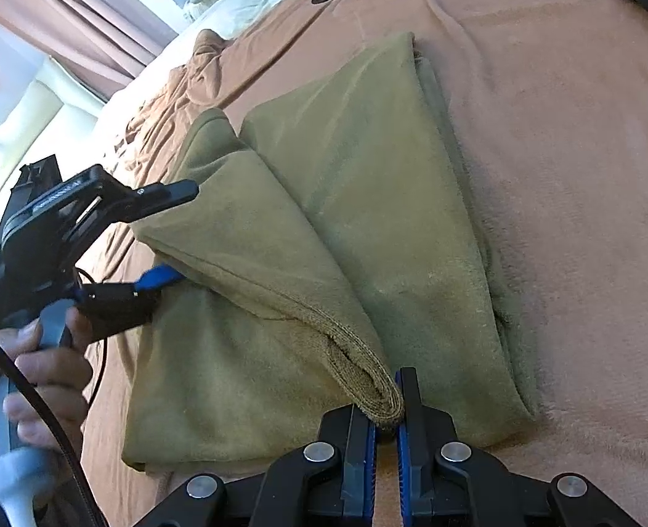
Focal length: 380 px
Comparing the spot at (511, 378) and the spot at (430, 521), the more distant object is the spot at (511, 378).
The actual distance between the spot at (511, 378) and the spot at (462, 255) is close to 5.0cm.
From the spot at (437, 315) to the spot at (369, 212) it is 6.4cm.
